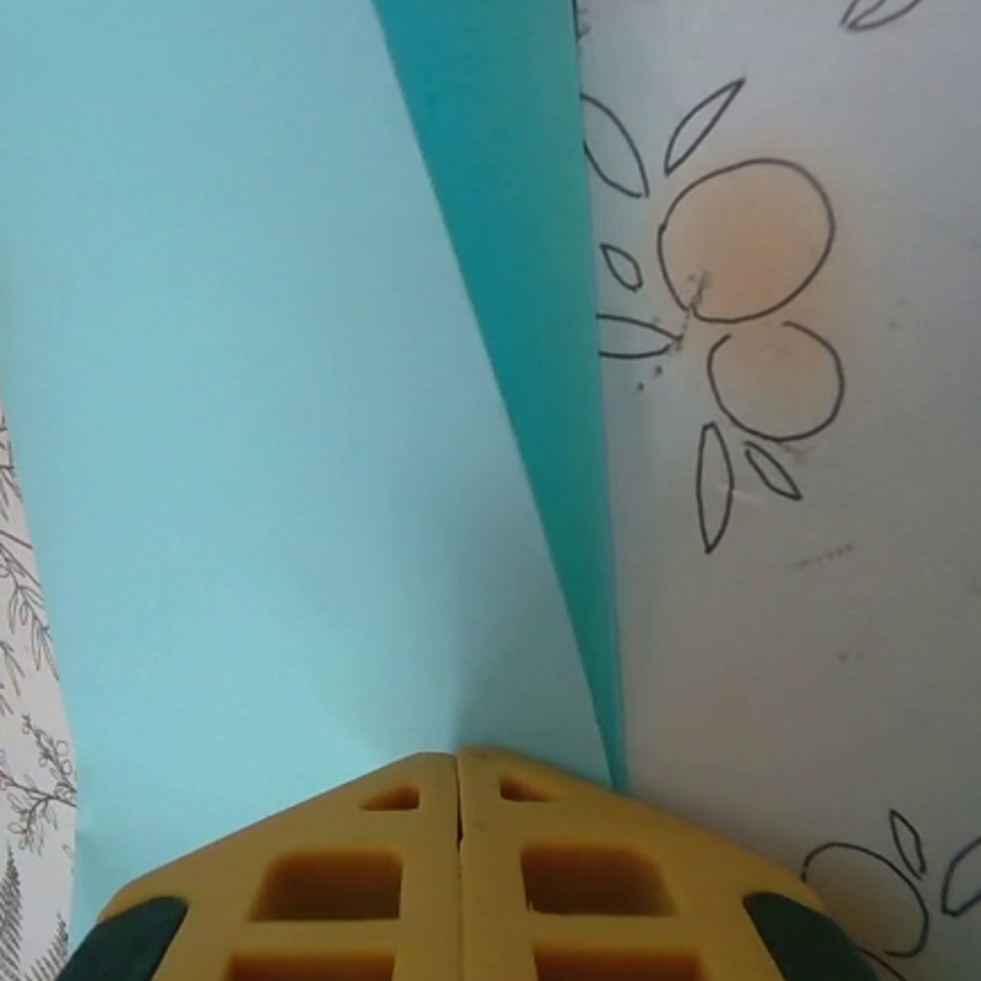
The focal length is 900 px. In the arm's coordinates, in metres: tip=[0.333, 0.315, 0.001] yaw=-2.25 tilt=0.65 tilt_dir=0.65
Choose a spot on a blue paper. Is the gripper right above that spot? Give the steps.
Blue paper: at (304, 594)
Going straight down, the gripper lands at: (466, 793)
Offset right in the picture ≈ -0.020 m
Offset up in the picture ≈ 0.018 m
Picture right, in the arm's axes = (cos(yaw), sin(yaw)) = (cos(-2.25), sin(-2.25)) = (-0.628, -0.778)
Picture up, in the arm's axes = (-sin(yaw), cos(yaw)) = (0.778, -0.628)
Move = offset right · picture right + offset up · picture up = -0.020 · (-0.628, -0.778) + 0.018 · (0.778, -0.628) = (0.027, 0.004) m
Goal = tip + move = (0.333, 0.315) + (0.027, 0.004) = (0.360, 0.319) m
Distance to move = √(0.027² + 0.004²) = 0.027 m
Lined up (within 0.02 m)? 0.027 ≥ 0.02, so no
